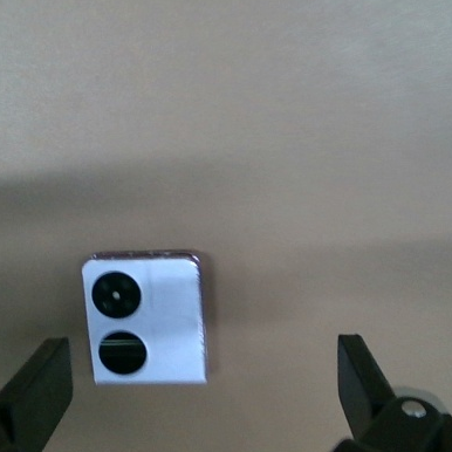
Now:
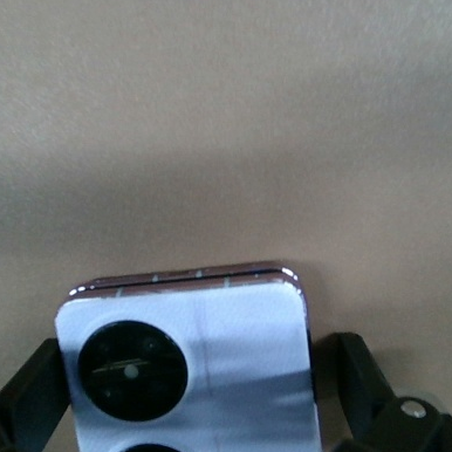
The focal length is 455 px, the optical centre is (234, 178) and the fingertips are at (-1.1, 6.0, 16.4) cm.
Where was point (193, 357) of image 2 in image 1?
[144, 290]
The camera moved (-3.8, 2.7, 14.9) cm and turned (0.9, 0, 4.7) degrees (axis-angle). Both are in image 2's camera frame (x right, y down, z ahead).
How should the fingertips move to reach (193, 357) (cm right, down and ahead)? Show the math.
Same point in image 1: (144, 290)
Lens distortion: small
With the camera's turn undone = (144, 290) rotated by (-0.9, 0, -4.7) degrees = (153, 305)
Disparity in y = 305 − 357 = -52 px
Pixels from centre = 305 − 178 = 127 px
Depth = (focal length × move down − pixels from centre × move ahead) ÷ disparity = (455 × 2.7 − 127 × 14.9) ÷ (-52) = (1228.5 − 1892.3) ÷ (-52) = -663.8 ÷ (-52) = 12.8 cm
Right of the camera = (x − centre x) × depth ÷ focal length = (193 − 234) × 12.8 ÷ 455 = -1.2 cm
Down from the camera = (y − centre y) × depth ÷ focal length = (357 − 178) × 12.8 ÷ 455 = 5.0 cm
From the fingertips = (right, down, depth) − fingertips = (-1.2, 5.0, 12.8) − (-1.1, 6.0, 16.4) = (-0.1, -1.0, -3.6) cm
Is that point where the fingertips would close? maybe
